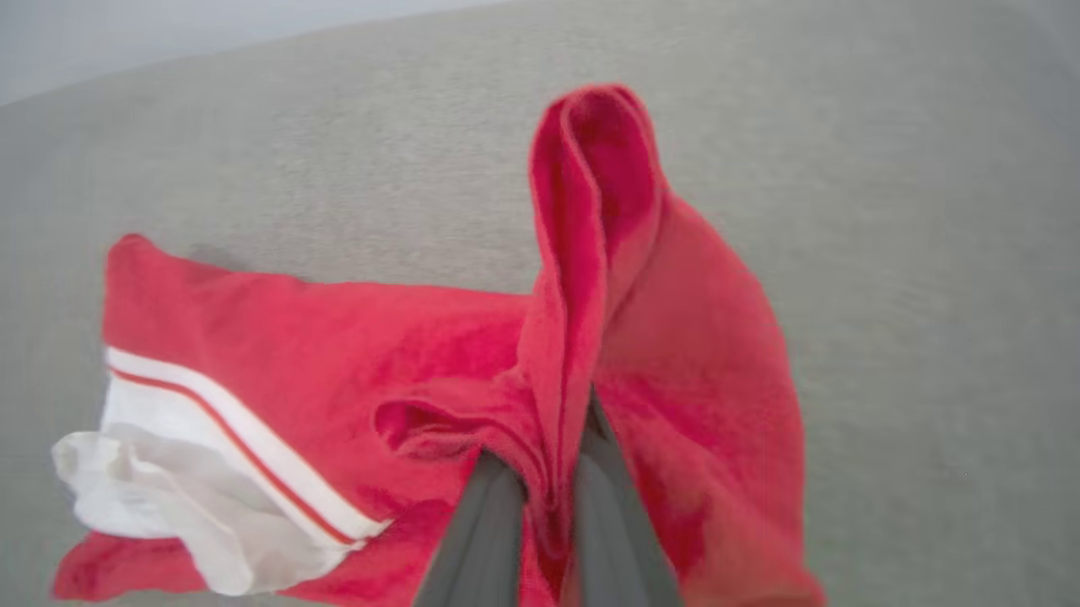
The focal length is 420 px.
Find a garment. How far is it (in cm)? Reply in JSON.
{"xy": [347, 386], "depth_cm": 17.0}
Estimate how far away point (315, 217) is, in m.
0.240
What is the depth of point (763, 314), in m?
0.164
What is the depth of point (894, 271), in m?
0.178
